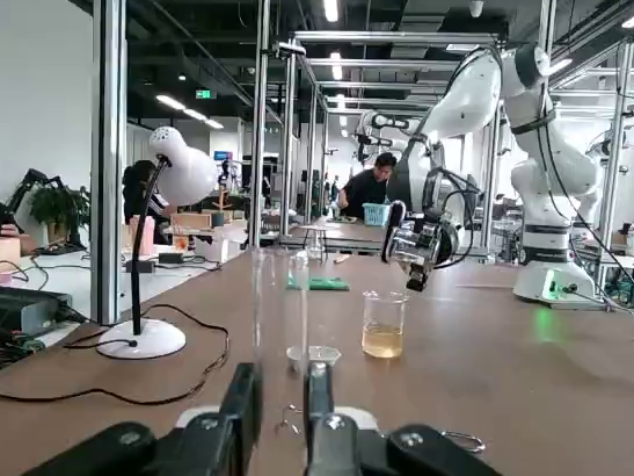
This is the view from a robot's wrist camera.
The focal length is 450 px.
(1) Please report the distance between the lens and the surface at (80, 360). Answer in metres.
Solution: 0.661 metres
(2) Which of the surface at (334, 418) and the surface at (525, 469) is at the greater distance from the camera?
Solution: The surface at (525, 469)
(3) what depth is the surface at (628, 324) at
Answer in metres.
Solution: 1.041 metres
(4) depth from camera for the surface at (446, 319)
Answer in metres.
Solution: 1.005 metres
